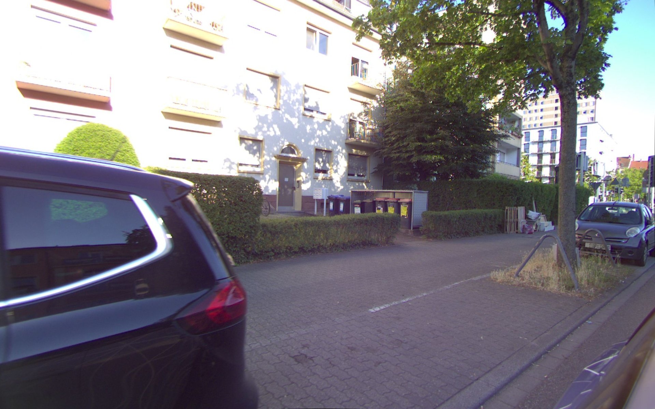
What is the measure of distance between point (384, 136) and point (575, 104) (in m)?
13.7

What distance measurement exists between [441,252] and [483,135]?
10803mm

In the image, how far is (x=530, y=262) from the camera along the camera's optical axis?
7039 millimetres

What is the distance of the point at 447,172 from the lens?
19.9 meters

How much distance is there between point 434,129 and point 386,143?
285cm

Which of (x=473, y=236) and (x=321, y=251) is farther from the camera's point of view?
(x=473, y=236)

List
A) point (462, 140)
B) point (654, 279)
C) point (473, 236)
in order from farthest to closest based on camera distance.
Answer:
point (462, 140) → point (473, 236) → point (654, 279)

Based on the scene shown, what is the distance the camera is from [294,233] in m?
7.69

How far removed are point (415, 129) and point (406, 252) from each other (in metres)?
9.31

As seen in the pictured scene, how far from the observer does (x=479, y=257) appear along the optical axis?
26.8 feet

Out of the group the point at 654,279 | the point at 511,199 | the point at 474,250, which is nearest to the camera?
the point at 654,279

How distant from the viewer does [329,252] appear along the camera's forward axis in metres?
8.24

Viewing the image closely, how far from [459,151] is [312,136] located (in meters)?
7.09

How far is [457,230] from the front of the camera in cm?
1246

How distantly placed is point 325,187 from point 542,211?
11.8m

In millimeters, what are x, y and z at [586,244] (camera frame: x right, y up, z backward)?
(6843, -1109, -8794)

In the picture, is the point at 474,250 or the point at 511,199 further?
the point at 511,199

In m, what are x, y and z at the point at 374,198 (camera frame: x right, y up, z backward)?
(2.04, 0.09, -13.50)

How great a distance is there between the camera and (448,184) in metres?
17.1

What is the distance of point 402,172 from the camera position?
60.5 feet

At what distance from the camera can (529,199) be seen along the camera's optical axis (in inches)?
629

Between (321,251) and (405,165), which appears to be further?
(405,165)

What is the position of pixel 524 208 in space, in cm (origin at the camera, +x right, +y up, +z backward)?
(926, -36, -1555)
